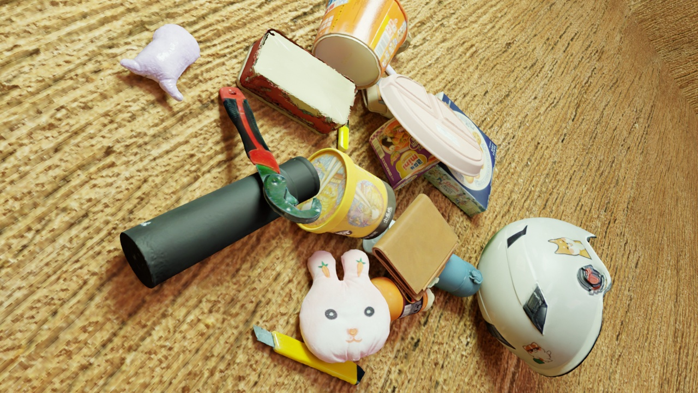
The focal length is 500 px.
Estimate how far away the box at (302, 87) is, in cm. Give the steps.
Edges: (248, 53), (350, 113)
True span across the line of sight ≈ 17.7 cm
Span in pixels = √((350 - 248)² + (113 - 53)²) = 118 px
Distance from the camera = focal length · true span / span in pixels = 500 · 17.7 / 118 = 75.0 cm
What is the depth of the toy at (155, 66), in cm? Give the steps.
Edges: (120, 60), (182, 99)
True span across the line of sight ≈ 9.7 cm
Span in pixels = √((182 - 120)² + (99 - 60)²) = 73 px
Distance from the camera = focal length · true span / span in pixels = 500 · 9.7 / 73 = 66.4 cm
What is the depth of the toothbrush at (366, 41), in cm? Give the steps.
Edges: (316, 39), (404, 39)
True span across the line of sight ≈ 16.5 cm
Span in pixels = 404 - 316 = 88 px
Distance from the camera = focal length · true span / span in pixels = 500 · 16.5 / 88 = 93.8 cm
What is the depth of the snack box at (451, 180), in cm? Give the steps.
Edges: (439, 92), (473, 216)
True span across the line of sight ≈ 25.1 cm
Span in pixels = √((473 - 439)² + (216 - 92)²) = 129 px
Distance from the camera = focal length · true span / span in pixels = 500 · 25.1 / 129 = 97.3 cm
